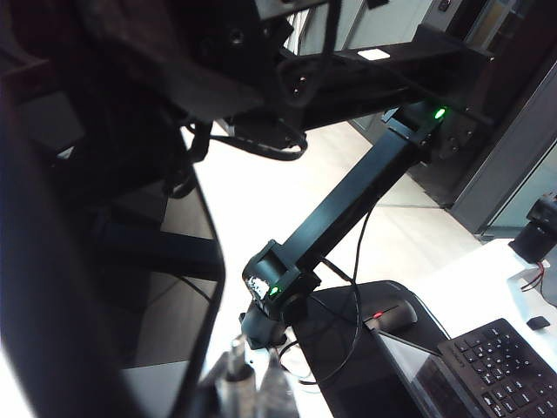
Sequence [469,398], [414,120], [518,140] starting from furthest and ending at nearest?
[518,140]
[469,398]
[414,120]

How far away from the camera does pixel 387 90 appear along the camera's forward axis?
38.5 centimetres

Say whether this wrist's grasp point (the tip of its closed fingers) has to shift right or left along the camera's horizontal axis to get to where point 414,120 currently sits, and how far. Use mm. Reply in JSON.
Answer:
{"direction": "right", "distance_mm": 155}

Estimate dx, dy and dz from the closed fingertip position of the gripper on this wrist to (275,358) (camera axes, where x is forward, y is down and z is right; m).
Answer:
(0.438, 0.162, -0.005)

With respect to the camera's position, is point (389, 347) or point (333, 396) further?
point (333, 396)

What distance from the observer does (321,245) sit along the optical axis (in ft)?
1.569

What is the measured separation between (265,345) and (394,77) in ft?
1.245

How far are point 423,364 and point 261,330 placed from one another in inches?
8.43

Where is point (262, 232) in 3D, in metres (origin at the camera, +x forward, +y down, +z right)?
(2.318, 0.130, -0.139)

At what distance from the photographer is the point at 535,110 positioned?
3254 millimetres

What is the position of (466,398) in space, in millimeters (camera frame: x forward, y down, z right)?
(560, 266, 254)

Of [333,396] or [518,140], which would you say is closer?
[333,396]

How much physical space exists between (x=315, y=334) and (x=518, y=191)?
11.373 feet

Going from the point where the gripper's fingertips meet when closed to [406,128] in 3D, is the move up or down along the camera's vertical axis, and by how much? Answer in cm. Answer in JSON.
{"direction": "up", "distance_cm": 13.1}

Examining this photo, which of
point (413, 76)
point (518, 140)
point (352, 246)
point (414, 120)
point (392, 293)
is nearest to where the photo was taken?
point (413, 76)

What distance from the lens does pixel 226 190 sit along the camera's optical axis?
2556mm

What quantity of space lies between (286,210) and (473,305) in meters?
1.902

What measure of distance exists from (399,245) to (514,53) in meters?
1.783

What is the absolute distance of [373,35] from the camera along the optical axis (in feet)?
12.840

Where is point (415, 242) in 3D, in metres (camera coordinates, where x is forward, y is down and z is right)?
(3.148, 0.259, 1.031)

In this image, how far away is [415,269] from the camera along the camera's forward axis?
9.121ft

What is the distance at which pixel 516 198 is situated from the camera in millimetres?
3510

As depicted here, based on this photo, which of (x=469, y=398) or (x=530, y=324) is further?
(x=530, y=324)

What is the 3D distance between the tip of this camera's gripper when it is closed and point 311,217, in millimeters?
397

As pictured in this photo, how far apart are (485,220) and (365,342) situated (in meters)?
3.450

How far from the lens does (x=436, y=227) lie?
3551 millimetres

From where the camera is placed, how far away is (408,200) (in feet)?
12.654
